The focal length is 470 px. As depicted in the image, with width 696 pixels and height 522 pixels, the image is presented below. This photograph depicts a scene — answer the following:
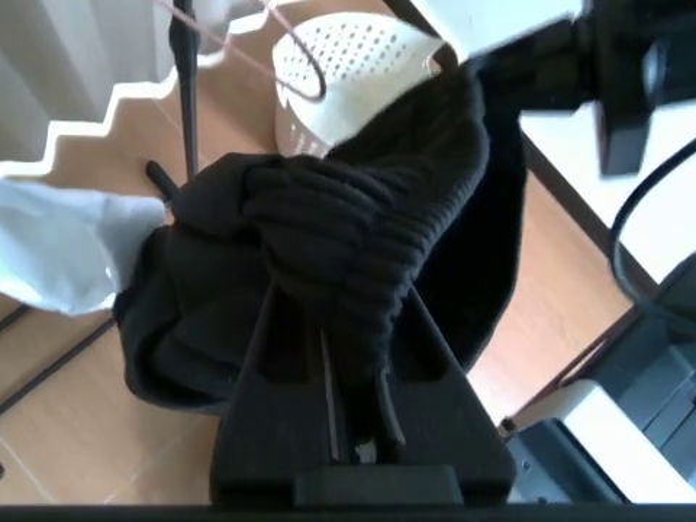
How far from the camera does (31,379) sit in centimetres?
106.9

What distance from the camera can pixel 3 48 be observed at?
837mm

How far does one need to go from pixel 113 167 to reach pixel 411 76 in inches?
32.94

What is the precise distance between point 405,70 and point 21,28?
0.893m

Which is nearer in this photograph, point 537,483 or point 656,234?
point 537,483

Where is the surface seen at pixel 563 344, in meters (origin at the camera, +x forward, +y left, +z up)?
(1.496, -0.641, -0.250)

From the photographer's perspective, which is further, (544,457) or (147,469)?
(147,469)

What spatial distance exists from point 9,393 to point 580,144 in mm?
1667

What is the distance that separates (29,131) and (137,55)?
31.7 centimetres

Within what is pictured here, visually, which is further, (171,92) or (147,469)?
(171,92)

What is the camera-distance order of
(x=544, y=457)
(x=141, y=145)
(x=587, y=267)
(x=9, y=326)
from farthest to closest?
(x=587, y=267)
(x=141, y=145)
(x=9, y=326)
(x=544, y=457)

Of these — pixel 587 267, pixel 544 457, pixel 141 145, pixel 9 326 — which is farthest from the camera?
pixel 587 267

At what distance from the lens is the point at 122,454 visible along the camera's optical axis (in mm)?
1095

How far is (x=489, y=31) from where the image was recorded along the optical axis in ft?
4.608

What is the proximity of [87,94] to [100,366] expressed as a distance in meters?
0.662

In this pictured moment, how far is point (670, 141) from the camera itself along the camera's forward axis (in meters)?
1.272

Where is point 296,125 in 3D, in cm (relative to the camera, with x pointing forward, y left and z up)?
(108.3, 12.0, 31.3)

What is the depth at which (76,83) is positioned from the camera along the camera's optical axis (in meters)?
1.006

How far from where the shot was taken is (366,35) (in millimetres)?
1238

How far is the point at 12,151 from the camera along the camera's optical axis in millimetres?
1026

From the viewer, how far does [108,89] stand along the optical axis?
115.9cm

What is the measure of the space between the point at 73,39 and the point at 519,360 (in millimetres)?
1399

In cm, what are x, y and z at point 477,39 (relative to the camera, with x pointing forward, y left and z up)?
(145.5, -38.3, 66.1)
